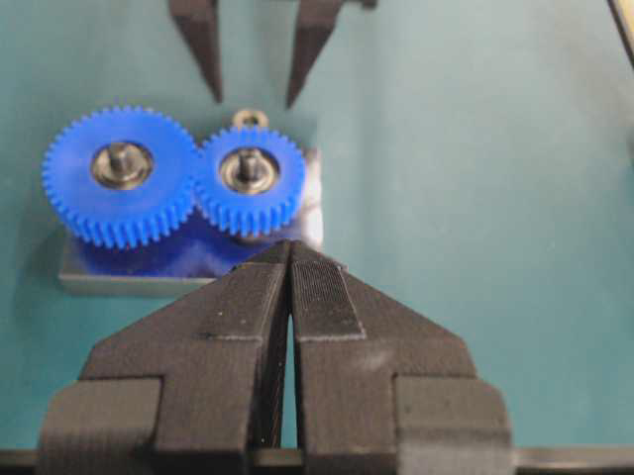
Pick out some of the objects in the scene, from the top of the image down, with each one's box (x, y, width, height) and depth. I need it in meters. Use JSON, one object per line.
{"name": "blue plastic gear", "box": [43, 107, 155, 142], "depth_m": 0.333}
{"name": "blue plastic gear", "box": [195, 128, 111, 109], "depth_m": 0.341}
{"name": "metal base plate", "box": [58, 148, 265, 149], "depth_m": 0.380}

